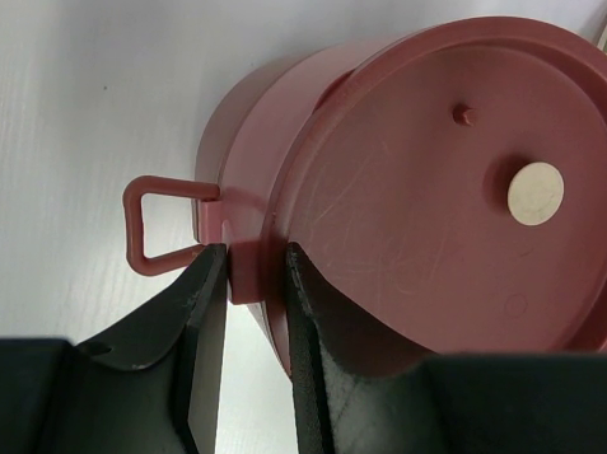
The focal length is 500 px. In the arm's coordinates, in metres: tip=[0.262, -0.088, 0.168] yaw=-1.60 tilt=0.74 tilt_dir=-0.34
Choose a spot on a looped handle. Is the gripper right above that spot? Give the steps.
Looped handle: at (205, 191)
Where the gripper would land: (252, 255)
Error right in the picture ~ -0.006 m
Error up in the picture ~ 0.013 m
Picture right, in the arm's axes = (cos(yaw), sin(yaw)) = (cos(-1.60), sin(-1.60)) = (-0.029, -1.000)
Picture up, in the arm's axes = (-sin(yaw), cos(yaw)) = (1.000, -0.029)
Move = error right * picture right + error up * picture up = -0.006 * (-0.029, -1.000) + 0.013 * (1.000, -0.029) = (0.013, 0.006) m
Goal = tip + move = (0.262, -0.088) + (0.013, 0.006) = (0.275, -0.082) m
Distance to move = sqrt(0.013**2 + 0.006**2) = 0.014 m
Lined up (within 0.02 m)? 0.014 < 0.02, so yes
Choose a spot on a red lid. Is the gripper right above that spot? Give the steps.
Red lid: at (397, 185)
Where the gripper would land: (252, 255)
Error right in the picture ~ 0.044 m
Error up in the picture ~ 0.020 m
Picture right, in the arm's axes = (cos(yaw), sin(yaw)) = (cos(-1.60), sin(-1.60)) = (-0.029, -1.000)
Picture up, in the arm's axes = (-sin(yaw), cos(yaw)) = (1.000, -0.029)
Move = error right * picture right + error up * picture up = 0.044 * (-0.029, -1.000) + 0.020 * (1.000, -0.029) = (0.019, -0.045) m
Goal = tip + move = (0.262, -0.088) + (0.019, -0.045) = (0.281, -0.133) m
Distance to move = sqrt(0.019**2 + (-0.045)**2) = 0.049 m
Lined up (within 0.02 m)? 0.049 >= 0.02, so no
